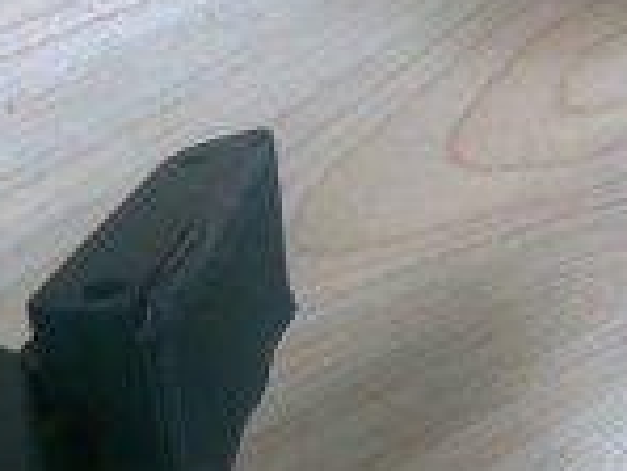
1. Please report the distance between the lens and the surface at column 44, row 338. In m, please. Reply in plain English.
Its depth is about 0.078 metres.
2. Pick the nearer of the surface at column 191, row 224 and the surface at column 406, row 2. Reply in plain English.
the surface at column 191, row 224
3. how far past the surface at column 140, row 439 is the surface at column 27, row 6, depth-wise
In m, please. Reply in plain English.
0.078 metres.
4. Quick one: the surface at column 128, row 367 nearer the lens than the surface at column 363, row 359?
yes
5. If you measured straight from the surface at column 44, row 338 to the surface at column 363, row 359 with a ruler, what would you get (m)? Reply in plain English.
I'd say 0.076 metres.
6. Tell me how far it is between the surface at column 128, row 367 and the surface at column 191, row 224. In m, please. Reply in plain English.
It's about 0.016 metres.
